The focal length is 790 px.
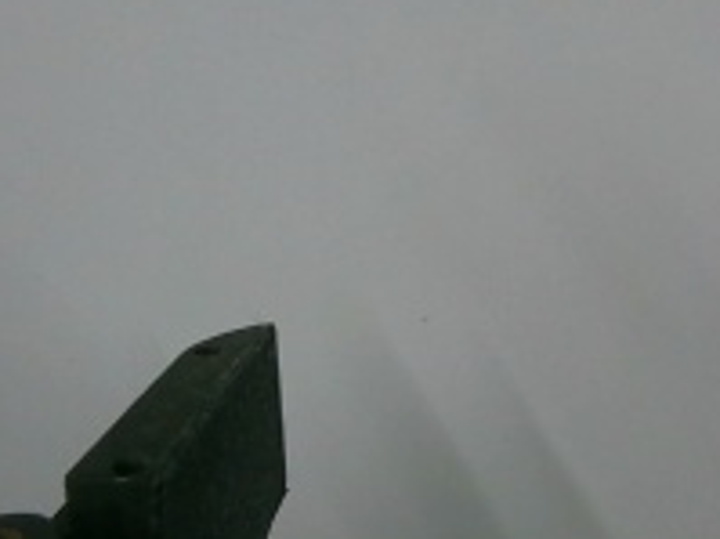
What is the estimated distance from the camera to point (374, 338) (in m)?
0.148

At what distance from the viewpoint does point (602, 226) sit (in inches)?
6.50

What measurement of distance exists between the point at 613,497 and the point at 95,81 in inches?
5.12

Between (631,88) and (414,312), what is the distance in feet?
0.272

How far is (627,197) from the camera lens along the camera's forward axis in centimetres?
17.0

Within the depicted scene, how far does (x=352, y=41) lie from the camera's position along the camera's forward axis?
0.182m

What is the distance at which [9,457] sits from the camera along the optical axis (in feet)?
0.432

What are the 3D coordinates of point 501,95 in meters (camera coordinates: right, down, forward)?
(0.033, -0.039, 0.179)

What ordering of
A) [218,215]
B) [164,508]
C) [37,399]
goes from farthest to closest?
[218,215], [37,399], [164,508]

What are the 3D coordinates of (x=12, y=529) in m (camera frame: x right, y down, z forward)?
(-0.029, 0.022, 0.068)

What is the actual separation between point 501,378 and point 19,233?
0.299ft

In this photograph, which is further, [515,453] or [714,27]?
[714,27]

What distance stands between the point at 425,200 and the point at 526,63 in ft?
0.158

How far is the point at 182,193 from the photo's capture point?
0.158 metres

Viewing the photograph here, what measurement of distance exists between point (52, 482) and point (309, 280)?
55mm

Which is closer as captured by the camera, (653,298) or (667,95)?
(653,298)

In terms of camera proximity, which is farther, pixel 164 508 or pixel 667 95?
pixel 667 95

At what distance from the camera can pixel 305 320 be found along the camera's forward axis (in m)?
0.148

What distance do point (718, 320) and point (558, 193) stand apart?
43 millimetres

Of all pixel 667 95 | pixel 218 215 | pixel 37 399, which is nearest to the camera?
pixel 37 399

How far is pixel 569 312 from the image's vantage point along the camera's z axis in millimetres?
154

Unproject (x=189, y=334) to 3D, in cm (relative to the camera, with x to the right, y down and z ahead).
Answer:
(-3.0, 1.2, 14.5)

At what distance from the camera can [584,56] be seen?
18.9 centimetres
